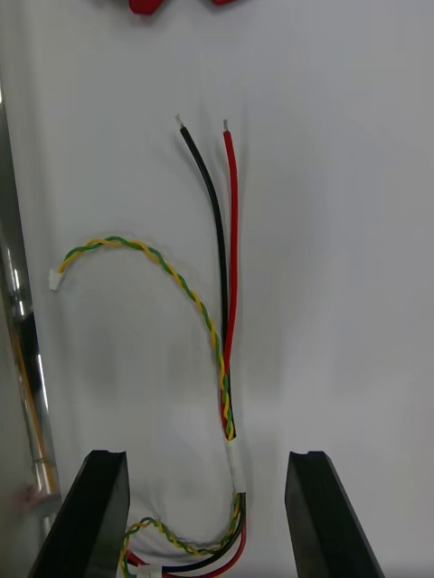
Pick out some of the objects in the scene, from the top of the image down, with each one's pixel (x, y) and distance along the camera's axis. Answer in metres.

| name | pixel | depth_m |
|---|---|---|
| shiny metal tube | [15, 293] | 0.111 |
| wire harness | [129, 564] | 0.142 |

